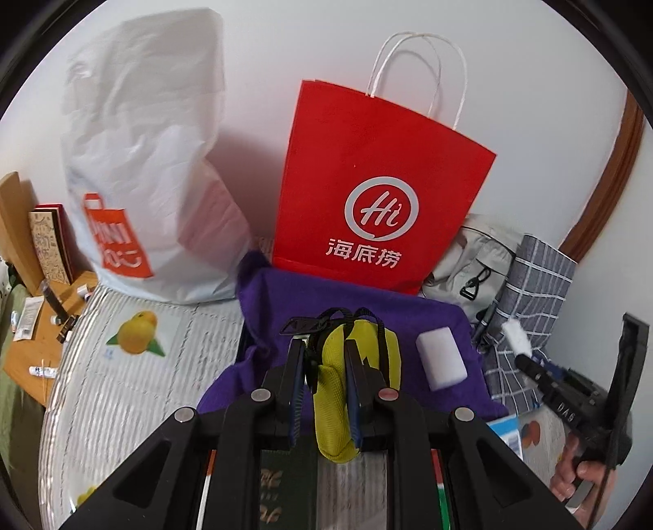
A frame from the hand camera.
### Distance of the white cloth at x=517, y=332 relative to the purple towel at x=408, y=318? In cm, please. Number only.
17.4

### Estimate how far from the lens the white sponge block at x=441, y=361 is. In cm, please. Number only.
29.5

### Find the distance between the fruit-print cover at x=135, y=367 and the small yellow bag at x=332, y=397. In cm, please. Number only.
25.8

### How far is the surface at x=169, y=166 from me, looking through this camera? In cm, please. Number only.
15.0

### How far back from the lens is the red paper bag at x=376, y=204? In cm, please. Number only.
26.2

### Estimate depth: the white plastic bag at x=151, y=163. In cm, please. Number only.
14.2

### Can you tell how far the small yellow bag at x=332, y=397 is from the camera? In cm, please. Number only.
10.7

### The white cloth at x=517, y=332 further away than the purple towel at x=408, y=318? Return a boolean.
false

